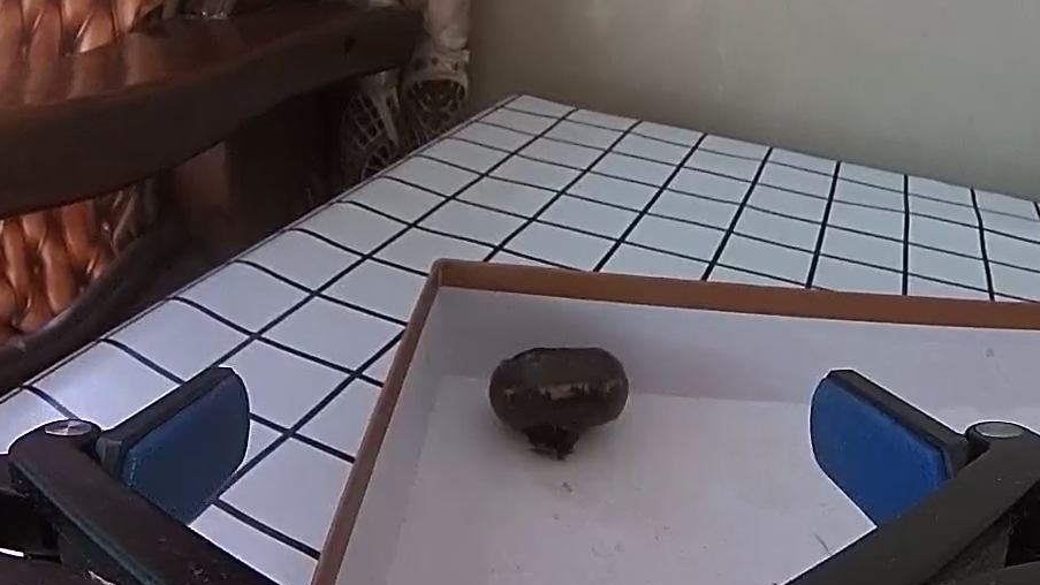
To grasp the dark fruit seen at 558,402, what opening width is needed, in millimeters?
39 mm.

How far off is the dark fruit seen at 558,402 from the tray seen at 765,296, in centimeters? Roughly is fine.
8 cm.

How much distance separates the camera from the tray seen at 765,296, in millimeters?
284 mm.

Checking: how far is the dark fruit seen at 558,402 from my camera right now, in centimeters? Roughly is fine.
25 cm.

